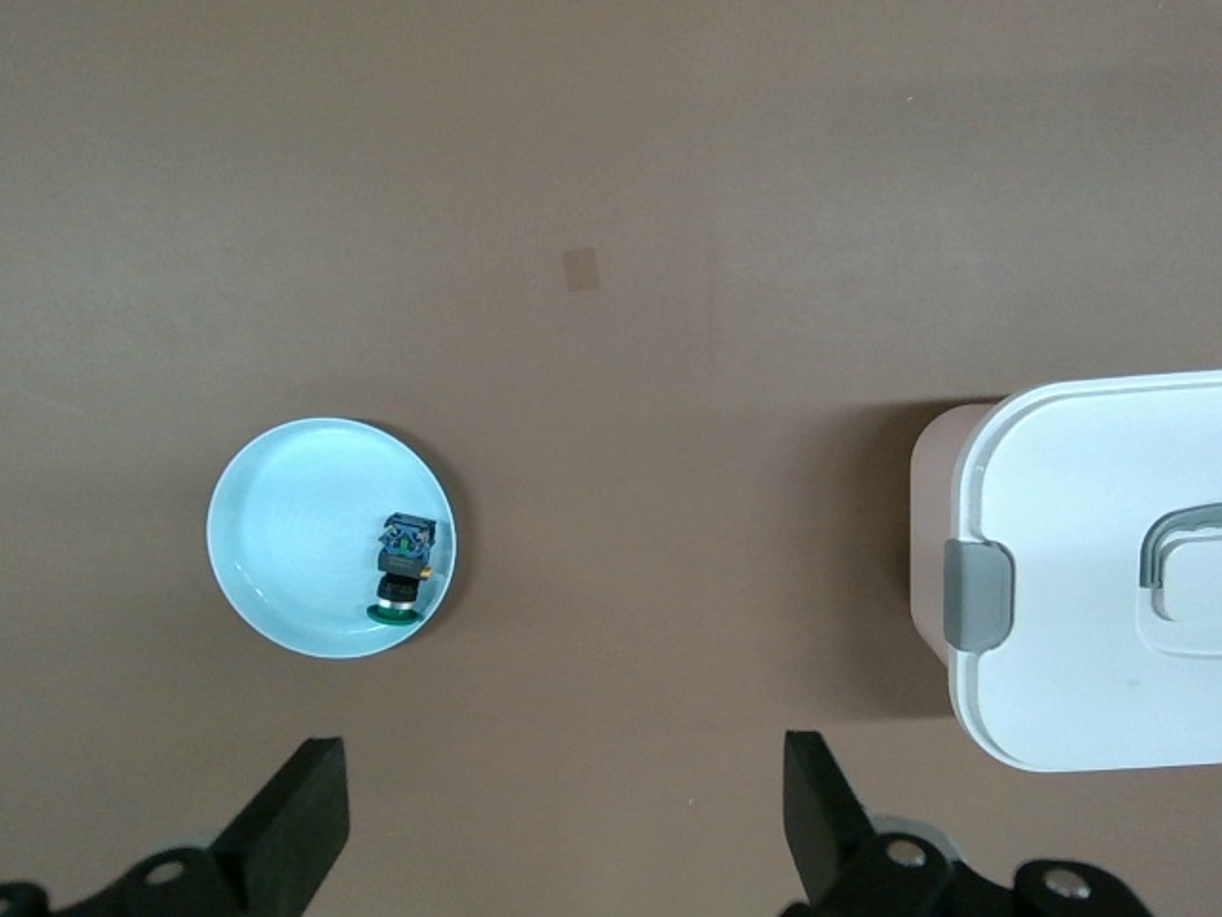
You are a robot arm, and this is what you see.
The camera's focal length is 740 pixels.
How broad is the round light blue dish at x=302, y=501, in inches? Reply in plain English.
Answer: The round light blue dish at x=302, y=501 has a width of 7.2 in.
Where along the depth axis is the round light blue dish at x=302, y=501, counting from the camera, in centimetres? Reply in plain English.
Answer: The range from the camera to the round light blue dish at x=302, y=501 is 56.1 cm.
